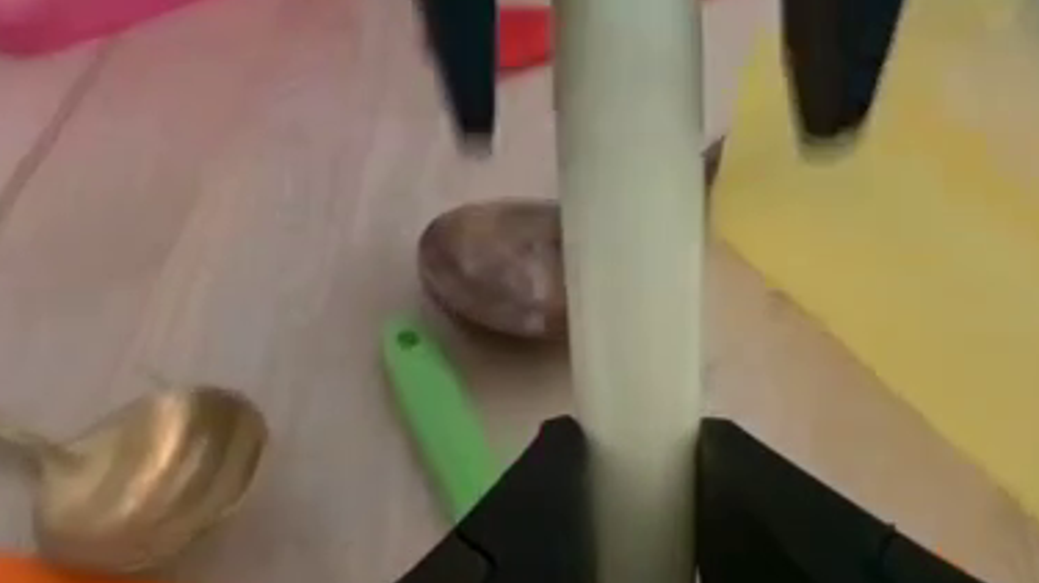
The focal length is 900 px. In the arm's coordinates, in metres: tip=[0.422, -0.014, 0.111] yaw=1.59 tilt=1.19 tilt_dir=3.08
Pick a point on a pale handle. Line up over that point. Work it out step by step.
Pale handle: pixel (628, 216)
Going straight down, the gripper lands at: (636, 455)
Error right in the picture ~ -0.007 m
Error up in the picture ~ 0.015 m
Picture right, in the arm's axes = (cos(yaw), sin(yaw)) = (cos(1.59), sin(1.59)) = (-0.019, 1.000)
Picture up, in the arm's axes = (-sin(yaw), cos(yaw)) = (-1.000, -0.019)
Move = error right * picture right + error up * picture up = -0.007 * (-0.019, 1.000) + 0.015 * (-1.000, -0.019) = (-0.015, -0.007) m
New position = tip + move = (0.422, -0.014) + (-0.015, -0.007) = (0.407, -0.021) m
Distance to move = sqrt((-0.015)**2 + (-0.007)**2) = 0.017 m
Already lined up (within 0.02 m)? 0.017 < 0.02, so yes
